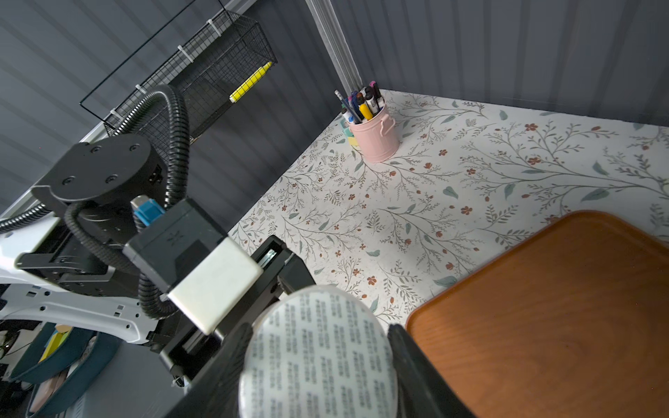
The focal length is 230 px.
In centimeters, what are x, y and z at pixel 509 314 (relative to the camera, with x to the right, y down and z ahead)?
(24.0, 13.2, 30.3)

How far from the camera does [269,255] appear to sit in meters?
0.178

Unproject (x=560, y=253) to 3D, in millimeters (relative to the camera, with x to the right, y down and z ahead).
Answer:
(315, 59, 311)

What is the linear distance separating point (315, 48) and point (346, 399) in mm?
821

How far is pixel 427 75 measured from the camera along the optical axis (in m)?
0.592

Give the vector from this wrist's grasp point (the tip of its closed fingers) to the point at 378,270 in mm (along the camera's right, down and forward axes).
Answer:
(100, 61, 332)

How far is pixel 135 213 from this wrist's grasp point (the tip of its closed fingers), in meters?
0.101

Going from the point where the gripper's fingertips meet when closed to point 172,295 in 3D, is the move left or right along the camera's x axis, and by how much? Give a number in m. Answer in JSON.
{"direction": "left", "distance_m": 0.057}

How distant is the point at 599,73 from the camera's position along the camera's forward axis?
1.156ft

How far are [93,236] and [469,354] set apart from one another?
39.9cm

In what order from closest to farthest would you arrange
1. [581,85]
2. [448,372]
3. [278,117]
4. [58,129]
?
[448,372] < [581,85] < [58,129] < [278,117]

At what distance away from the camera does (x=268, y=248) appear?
0.590 feet

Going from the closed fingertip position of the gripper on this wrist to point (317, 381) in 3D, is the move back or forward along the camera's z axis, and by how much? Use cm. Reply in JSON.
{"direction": "back", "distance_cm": 2.2}

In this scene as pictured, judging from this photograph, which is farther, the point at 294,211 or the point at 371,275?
the point at 294,211

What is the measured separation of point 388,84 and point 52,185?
0.769 metres

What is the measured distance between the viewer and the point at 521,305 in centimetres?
30.1

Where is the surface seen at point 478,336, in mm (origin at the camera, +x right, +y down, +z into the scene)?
(203, 161, 306)

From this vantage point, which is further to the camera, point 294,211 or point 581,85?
point 294,211

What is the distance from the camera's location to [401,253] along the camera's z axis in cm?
42.5

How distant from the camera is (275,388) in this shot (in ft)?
0.234

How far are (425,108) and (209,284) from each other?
25.17 inches

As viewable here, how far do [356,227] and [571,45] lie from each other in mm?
434

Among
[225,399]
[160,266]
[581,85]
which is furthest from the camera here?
[581,85]

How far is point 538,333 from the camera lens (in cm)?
28.0

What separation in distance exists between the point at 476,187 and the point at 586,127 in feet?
0.594

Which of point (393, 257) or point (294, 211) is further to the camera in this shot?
point (294, 211)

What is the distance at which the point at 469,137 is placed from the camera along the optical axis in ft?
1.578
